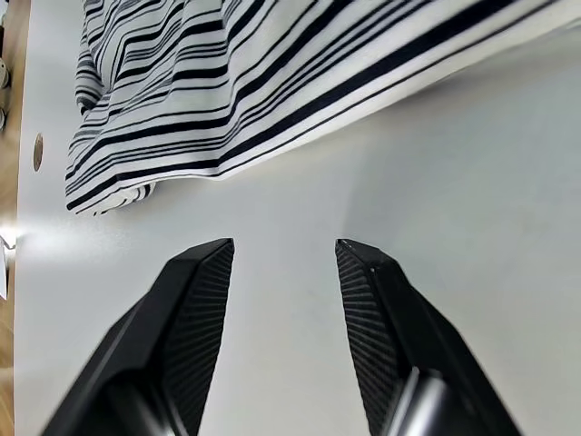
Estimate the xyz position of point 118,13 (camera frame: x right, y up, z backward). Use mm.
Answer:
(-129, 163, -202)

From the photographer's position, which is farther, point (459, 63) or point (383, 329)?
point (459, 63)

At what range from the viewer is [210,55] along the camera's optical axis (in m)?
0.149

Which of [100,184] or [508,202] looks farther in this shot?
[100,184]

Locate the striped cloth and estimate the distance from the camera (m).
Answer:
(227, 82), 0.144 m

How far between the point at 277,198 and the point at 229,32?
0.086 meters

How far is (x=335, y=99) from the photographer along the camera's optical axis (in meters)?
0.104

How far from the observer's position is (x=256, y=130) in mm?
130

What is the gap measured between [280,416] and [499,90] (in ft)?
0.495

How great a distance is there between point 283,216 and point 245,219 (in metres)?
0.025

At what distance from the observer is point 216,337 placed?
3.18 inches

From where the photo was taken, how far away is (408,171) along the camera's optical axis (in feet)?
0.340

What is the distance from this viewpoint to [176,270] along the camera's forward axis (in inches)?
2.67

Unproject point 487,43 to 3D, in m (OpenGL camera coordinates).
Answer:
(0.056, 0.055, -0.078)

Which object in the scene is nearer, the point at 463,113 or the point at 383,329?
the point at 383,329

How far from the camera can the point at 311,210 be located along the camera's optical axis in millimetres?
125

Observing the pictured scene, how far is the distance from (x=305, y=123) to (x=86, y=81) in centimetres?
21.3

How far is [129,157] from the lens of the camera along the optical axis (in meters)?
0.167
